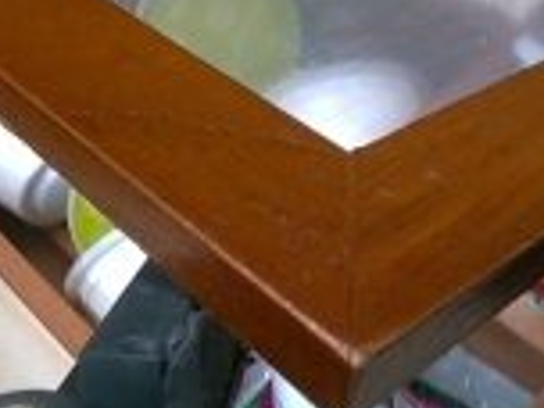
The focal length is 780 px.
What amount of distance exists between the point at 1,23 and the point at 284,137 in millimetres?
42

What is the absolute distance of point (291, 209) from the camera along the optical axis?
76 millimetres

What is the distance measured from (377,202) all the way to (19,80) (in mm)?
44

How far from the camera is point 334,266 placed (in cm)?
7.0

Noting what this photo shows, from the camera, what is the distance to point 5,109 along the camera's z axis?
9.6 centimetres

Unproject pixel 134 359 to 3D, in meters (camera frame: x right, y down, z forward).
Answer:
(-0.012, 0.013, 0.068)

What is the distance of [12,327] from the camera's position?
0.24 metres

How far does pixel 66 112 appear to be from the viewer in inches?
3.45

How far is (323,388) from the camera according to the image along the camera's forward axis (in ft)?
0.22

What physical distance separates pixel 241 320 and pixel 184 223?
0.01 m

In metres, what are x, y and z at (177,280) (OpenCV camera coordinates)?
(-0.009, 0.008, 0.080)

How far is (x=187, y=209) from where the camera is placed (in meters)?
0.08

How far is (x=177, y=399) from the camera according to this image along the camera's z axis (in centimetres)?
7.2

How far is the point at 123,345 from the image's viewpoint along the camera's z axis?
0.07 metres

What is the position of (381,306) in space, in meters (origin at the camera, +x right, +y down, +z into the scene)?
(0.010, 0.009, 0.067)
